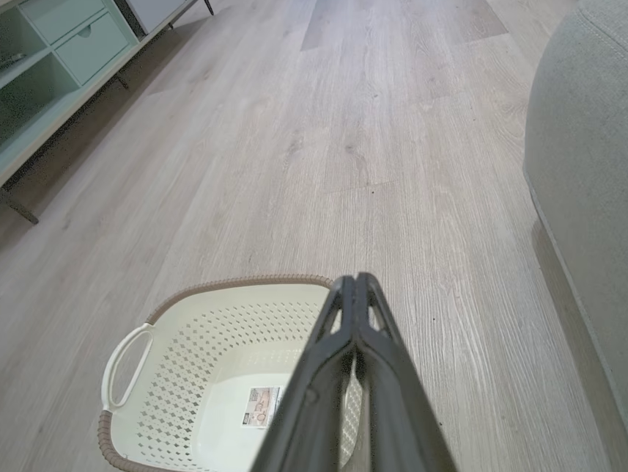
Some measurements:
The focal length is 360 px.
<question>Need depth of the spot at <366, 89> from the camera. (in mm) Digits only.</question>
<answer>1136</answer>
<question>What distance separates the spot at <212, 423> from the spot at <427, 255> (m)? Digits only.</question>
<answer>0.437</answer>
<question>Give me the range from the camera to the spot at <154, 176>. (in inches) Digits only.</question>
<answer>47.0</answer>
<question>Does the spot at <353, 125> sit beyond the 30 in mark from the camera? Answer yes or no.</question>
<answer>Yes.</answer>
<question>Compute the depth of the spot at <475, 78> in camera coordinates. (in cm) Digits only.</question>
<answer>97.5</answer>
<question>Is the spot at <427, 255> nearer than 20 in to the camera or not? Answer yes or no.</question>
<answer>No.</answer>
